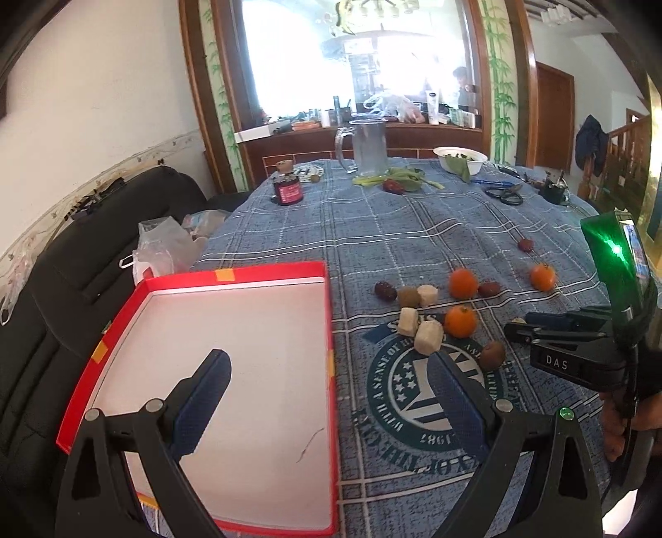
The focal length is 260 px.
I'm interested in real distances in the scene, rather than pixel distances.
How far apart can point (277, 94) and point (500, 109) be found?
1.17 meters

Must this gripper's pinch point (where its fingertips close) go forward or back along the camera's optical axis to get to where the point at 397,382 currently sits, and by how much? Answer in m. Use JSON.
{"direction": "forward", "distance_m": 0.058}

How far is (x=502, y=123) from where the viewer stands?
0.84 meters

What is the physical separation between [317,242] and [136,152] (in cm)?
133.9

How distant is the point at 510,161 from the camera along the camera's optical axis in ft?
3.11

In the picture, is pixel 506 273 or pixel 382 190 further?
pixel 382 190

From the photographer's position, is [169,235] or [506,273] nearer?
[506,273]

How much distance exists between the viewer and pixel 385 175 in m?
0.52

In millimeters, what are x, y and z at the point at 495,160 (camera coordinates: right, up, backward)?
(839, 601, -977)

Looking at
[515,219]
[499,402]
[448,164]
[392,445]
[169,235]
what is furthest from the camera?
[169,235]

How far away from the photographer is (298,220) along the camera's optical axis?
433mm

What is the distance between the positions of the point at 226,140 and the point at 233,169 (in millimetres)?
198

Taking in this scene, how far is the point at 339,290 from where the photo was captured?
0.28m

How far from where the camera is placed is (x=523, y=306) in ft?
0.72

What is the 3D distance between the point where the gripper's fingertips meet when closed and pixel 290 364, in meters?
0.09

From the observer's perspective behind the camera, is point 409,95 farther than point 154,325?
Yes

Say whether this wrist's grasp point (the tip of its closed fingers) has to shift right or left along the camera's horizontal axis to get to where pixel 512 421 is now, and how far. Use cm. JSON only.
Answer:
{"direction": "right", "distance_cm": 5.6}

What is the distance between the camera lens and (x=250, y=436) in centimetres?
15.5

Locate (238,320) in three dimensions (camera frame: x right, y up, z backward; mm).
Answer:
(-94, -42, -255)

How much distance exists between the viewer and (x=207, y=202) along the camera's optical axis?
1295 mm

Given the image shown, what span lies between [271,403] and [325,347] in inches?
2.72

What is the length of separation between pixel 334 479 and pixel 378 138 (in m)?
0.58

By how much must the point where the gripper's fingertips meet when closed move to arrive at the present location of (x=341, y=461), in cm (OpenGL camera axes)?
(0.9, -8.9, -1.3)

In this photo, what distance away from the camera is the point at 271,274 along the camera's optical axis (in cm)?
29.1

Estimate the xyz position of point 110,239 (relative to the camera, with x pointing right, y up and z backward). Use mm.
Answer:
(-870, 161, -734)

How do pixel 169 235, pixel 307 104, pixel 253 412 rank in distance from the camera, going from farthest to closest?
pixel 307 104, pixel 169 235, pixel 253 412

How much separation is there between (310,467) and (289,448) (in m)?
0.02
